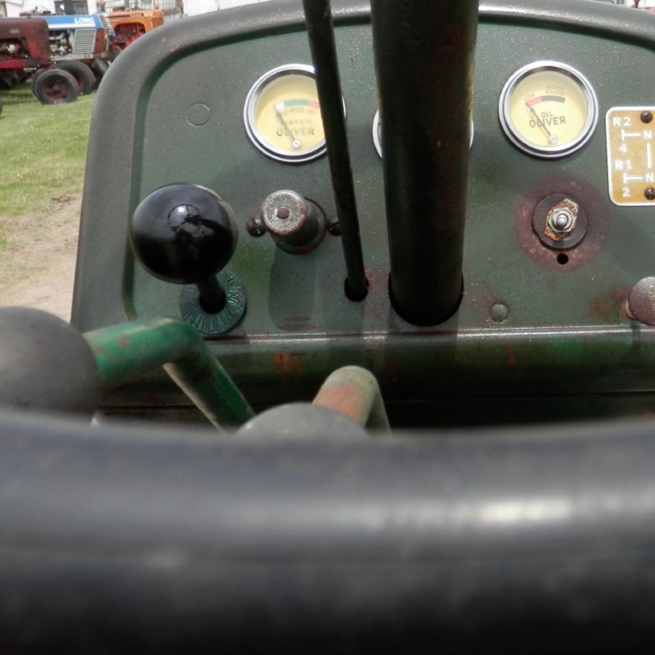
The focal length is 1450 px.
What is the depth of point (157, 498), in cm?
64.7
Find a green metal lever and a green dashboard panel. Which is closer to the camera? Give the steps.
Green metal lever: at (175, 360), depth ≈ 73.4 cm
Green dashboard panel: at (512, 276), depth ≈ 83.1 cm
Compare the depths: 73.4 < 83.1
Closer: green metal lever
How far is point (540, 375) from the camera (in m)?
0.82
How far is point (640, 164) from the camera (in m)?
0.84
